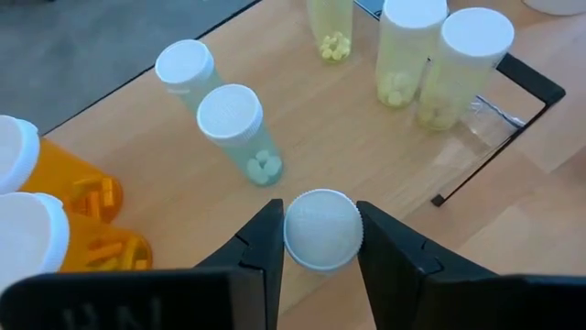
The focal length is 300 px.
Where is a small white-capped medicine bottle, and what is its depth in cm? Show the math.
Position in the image: (321, 228)
Opposite edges: (323, 189), (323, 270)
Size in pixels = 270 − 189 = 81 px
True size ≈ 2.7 cm
Depth = focal length × true size / size in pixels = 300 × 2.7 / 81 = 10.0 cm
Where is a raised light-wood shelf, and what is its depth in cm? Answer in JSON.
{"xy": [367, 157], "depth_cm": 17.1}
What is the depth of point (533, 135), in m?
0.313
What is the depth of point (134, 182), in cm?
18.9
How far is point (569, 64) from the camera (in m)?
0.341
